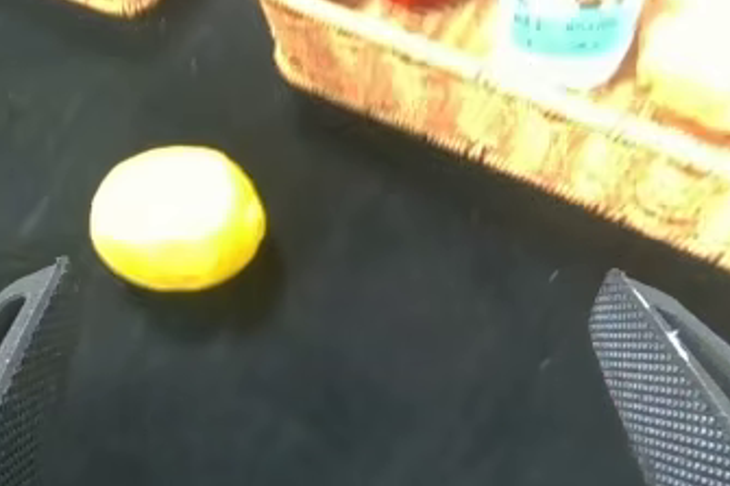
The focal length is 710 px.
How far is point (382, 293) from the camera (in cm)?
32.8
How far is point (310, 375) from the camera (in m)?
0.323
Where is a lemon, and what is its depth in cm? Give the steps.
Pixel: (173, 219)
Edges: (90, 219), (266, 219)
Apparent size = 266 - 90 = 176 px
Real size ≈ 8.0 cm
Distance from the camera = focal length · real size / apparent size = 710 · 8.0 / 176 = 32.3 cm
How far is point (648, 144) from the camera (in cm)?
25.2
